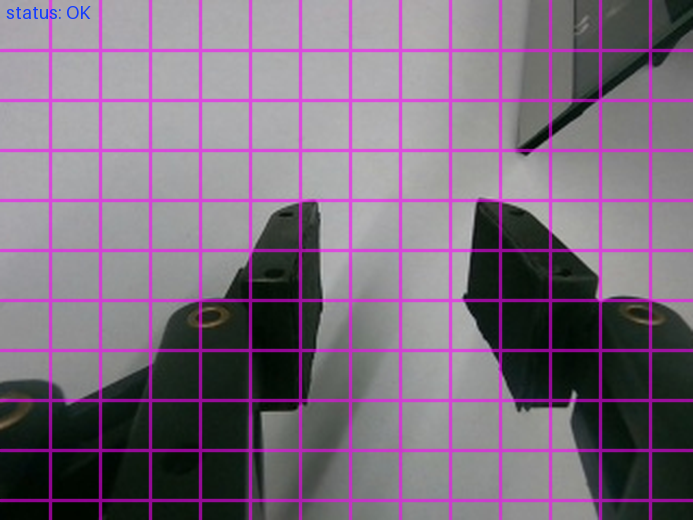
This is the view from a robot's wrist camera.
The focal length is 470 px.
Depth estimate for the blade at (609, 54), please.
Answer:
~159 millimetres
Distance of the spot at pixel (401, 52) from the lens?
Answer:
~201 millimetres
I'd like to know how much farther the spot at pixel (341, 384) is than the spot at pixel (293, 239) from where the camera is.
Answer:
~35 millimetres
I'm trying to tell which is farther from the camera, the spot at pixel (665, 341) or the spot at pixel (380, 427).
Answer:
the spot at pixel (380, 427)
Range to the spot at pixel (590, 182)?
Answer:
~188 millimetres
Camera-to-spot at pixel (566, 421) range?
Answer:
~138 millimetres
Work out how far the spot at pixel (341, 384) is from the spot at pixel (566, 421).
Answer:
~69 millimetres
